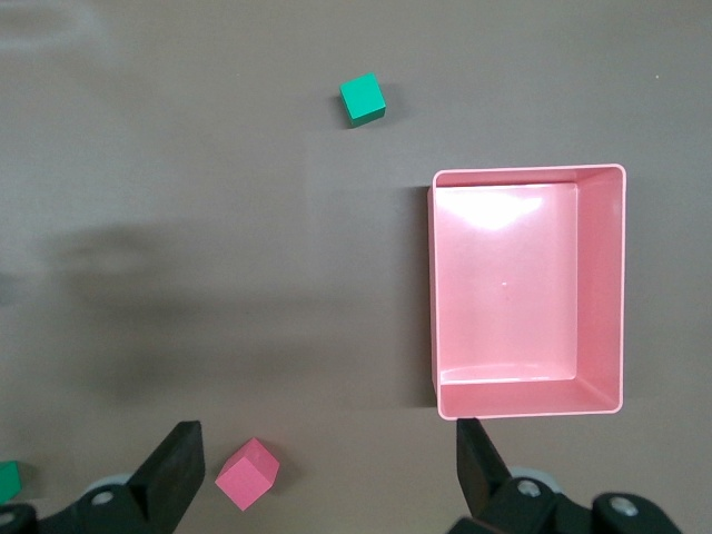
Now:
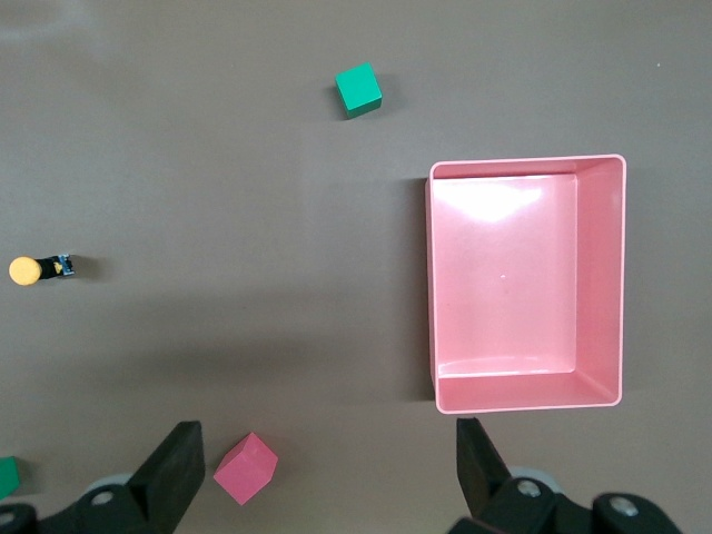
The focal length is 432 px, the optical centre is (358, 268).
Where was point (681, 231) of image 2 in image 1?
[680, 240]
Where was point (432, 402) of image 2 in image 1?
[433, 408]
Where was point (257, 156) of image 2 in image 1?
[262, 163]
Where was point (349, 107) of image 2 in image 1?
[354, 116]
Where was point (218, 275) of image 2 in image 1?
[222, 280]
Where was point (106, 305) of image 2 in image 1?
[110, 309]
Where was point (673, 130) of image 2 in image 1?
[672, 141]
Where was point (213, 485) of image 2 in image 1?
[214, 490]
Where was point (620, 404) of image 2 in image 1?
[621, 411]
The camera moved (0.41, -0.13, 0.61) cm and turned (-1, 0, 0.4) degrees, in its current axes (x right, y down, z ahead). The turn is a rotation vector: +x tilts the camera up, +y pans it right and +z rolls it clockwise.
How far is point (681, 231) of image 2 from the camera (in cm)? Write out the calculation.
In image 1: (680, 240)
Lens distortion: small
Corrected for the turn = (680, 240) rotated by (1, 0, -0.4) degrees = (680, 230)
Disparity in x = 680 − 681 = -1 px, too small to triangulate
Depth by eye ≈ 62.5 cm
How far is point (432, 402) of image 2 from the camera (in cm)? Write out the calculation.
In image 1: (433, 408)
Lens distortion: small
Corrected for the turn = (433, 408) rotated by (1, 0, -0.4) degrees = (434, 399)
Disparity in y = 399 − 402 = -3 px, too small to triangulate
Depth by eye ≈ 65.6 cm
